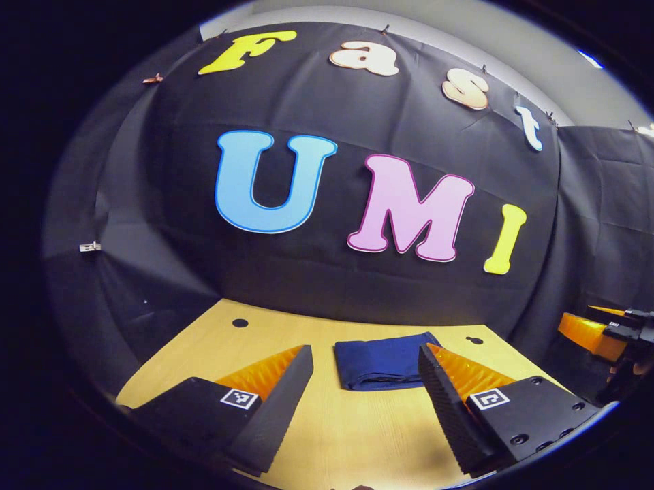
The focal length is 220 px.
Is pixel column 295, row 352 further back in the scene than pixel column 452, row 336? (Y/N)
N

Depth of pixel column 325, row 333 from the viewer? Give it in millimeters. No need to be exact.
689 millimetres

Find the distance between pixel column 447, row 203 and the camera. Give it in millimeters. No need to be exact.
580 millimetres

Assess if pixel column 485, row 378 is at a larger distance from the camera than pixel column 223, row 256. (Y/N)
N

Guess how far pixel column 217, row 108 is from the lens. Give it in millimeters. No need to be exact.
517 millimetres

